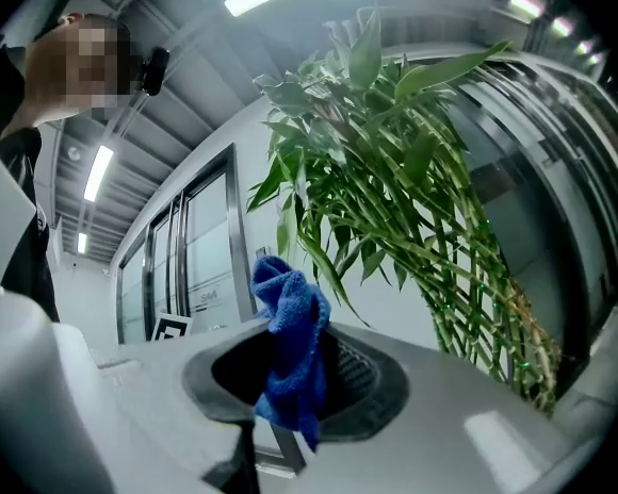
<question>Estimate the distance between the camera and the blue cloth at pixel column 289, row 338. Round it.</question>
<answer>Approx. 8 cm</answer>
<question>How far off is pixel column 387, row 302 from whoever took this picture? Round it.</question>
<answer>Approx. 60 cm</answer>
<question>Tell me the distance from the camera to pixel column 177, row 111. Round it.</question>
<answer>Approx. 119 cm</answer>
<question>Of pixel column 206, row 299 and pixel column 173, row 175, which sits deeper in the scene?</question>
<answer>Pixel column 173, row 175</answer>
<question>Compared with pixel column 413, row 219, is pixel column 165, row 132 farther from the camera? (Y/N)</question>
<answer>Y</answer>
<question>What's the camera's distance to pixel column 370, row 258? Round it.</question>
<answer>Approx. 44 cm</answer>
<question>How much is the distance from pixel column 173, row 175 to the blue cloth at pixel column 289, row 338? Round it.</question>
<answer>Approx. 282 cm</answer>
